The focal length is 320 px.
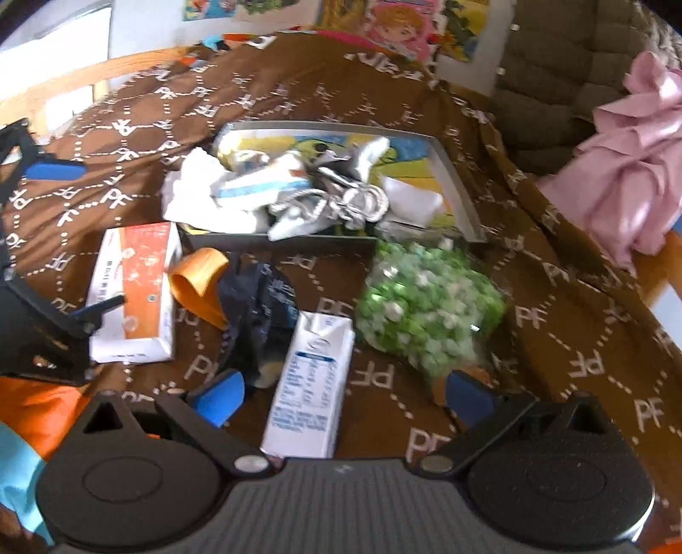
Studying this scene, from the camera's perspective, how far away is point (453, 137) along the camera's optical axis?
0.471 meters

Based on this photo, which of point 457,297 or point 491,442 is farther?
point 457,297

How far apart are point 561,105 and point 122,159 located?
786 millimetres

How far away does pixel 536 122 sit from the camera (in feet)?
1.581

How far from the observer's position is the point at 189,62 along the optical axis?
62.5 centimetres

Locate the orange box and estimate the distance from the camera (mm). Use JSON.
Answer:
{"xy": [131, 290], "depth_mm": 217}

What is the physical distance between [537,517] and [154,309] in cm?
25.5

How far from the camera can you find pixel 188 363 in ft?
0.750

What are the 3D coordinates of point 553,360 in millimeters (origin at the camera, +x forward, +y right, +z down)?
(221, 177, 54)

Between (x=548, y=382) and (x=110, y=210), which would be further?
(x=110, y=210)

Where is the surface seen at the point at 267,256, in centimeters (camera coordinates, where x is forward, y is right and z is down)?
(32.4, -8.1, -4.1)

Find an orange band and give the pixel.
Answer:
[197,277]

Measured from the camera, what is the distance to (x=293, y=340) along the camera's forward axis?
219 millimetres

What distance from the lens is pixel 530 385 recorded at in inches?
8.85

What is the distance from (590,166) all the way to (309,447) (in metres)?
0.449

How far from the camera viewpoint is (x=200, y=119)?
42.4 centimetres

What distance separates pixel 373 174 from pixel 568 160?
1.313 feet

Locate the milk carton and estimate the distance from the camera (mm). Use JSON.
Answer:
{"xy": [310, 379], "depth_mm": 198}

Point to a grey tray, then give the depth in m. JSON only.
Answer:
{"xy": [463, 205], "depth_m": 0.405}

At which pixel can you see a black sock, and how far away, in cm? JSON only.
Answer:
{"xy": [255, 307], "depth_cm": 24.2}

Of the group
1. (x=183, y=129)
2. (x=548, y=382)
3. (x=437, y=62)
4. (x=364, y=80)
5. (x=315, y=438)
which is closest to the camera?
(x=315, y=438)

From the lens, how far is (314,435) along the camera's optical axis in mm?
173
